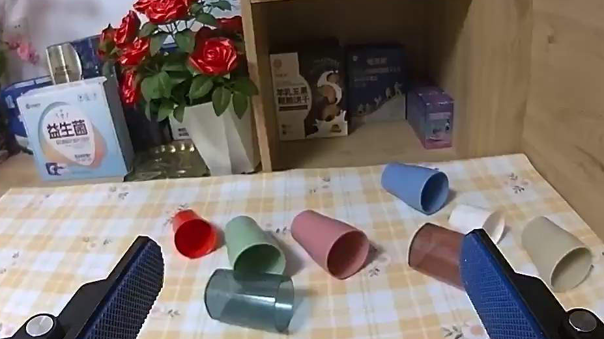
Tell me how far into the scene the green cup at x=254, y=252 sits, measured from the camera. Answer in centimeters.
53.7cm
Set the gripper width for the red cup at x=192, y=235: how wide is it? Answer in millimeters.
66mm
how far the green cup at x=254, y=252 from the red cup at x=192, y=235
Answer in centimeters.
11.6cm
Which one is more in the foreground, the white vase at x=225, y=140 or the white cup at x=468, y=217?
the white cup
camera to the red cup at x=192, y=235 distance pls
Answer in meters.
0.589m
